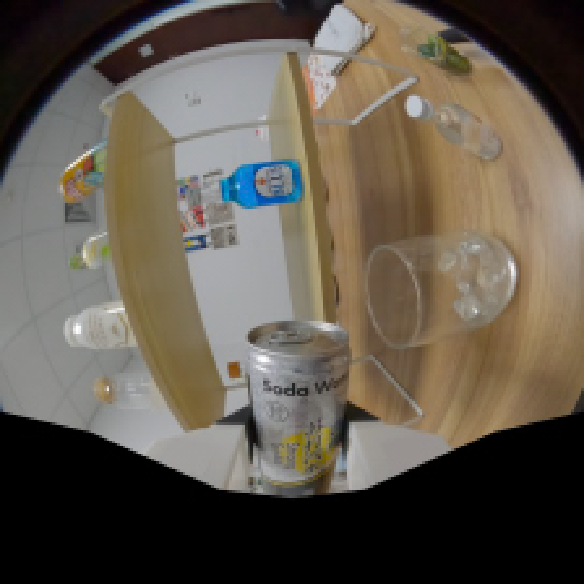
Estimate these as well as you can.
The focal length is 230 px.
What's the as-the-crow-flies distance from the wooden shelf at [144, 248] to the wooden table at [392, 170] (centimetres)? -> ~32.9 centimetres
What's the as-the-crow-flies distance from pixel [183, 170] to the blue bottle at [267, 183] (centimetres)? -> ~200.2 centimetres
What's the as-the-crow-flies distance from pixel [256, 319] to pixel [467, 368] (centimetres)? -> ~203.7 centimetres
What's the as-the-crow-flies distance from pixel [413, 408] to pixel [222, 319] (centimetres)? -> ~197.9 centimetres
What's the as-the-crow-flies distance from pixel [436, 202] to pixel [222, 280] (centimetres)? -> ~194.7 centimetres
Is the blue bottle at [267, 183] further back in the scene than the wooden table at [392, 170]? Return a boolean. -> false
